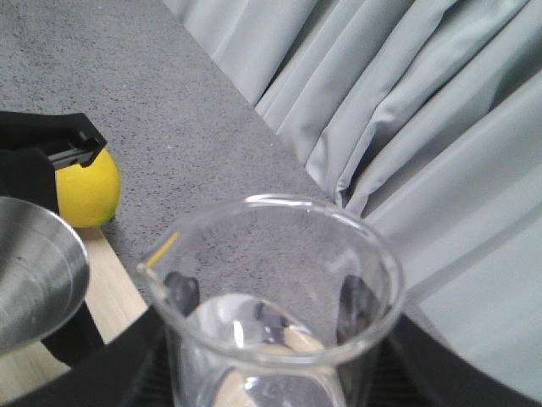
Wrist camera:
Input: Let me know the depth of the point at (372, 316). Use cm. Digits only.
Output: 8.9
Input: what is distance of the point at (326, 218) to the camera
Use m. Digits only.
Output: 0.121
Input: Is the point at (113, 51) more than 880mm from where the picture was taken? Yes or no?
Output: No
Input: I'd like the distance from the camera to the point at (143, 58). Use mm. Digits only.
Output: 539
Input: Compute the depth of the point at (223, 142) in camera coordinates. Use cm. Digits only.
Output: 51.8
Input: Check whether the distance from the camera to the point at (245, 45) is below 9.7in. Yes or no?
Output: No
